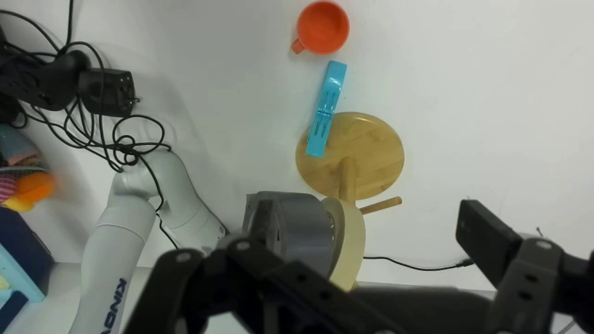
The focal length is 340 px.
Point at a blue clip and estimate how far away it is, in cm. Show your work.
Pixel: (337, 67)
Edge pixels: (312, 155), (338, 62)
Size in the image = sqrt((338 - 312)**2 + (155 - 62)**2) = 97 px
True size ~ 12.3 cm
Distance from the camera = focal length * true size / size in the image = 340 * 12.3 / 97 = 43.1 cm
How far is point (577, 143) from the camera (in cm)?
47.5
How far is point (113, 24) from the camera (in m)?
0.447
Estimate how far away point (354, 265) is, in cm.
32.2
